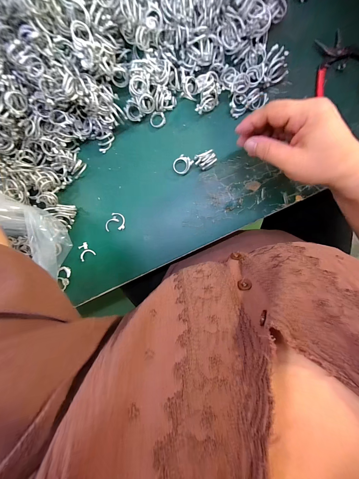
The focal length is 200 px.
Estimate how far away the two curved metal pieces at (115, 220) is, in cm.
30.8
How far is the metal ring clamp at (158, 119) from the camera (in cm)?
29.6
